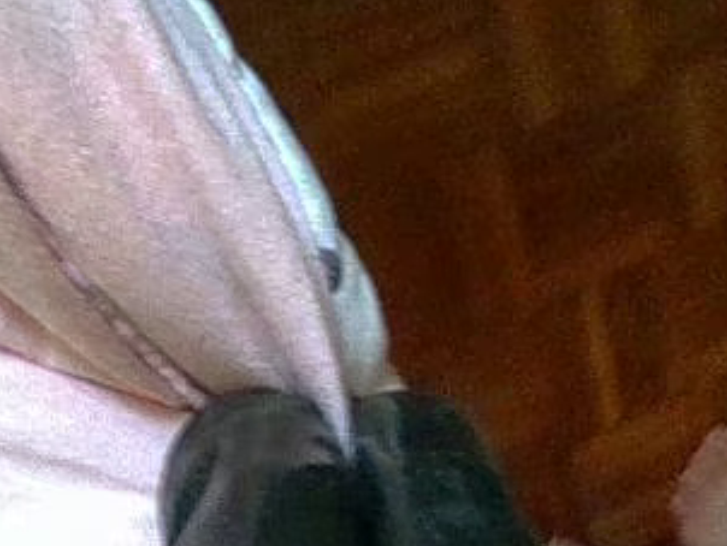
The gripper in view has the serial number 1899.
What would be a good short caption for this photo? A gripper pinches a pale pinkish piece of fabric above a dark wooden floor.
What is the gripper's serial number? The gripper's serial number is 1899.
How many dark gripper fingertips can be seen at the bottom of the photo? Two dark gripper fingertips can be seen.
Estimate the distance from the camera to the spot at pixel (90, 87). The photo places the spot at pixel (90, 87) at a depth of 8.2 cm.
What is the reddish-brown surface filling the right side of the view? It is a wooden floor.
